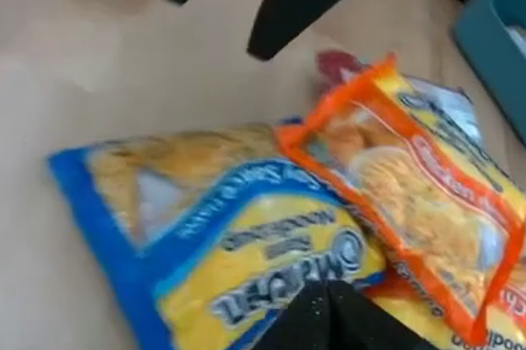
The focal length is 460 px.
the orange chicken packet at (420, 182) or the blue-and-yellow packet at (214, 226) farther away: the orange chicken packet
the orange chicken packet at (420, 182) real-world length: 14.0 cm
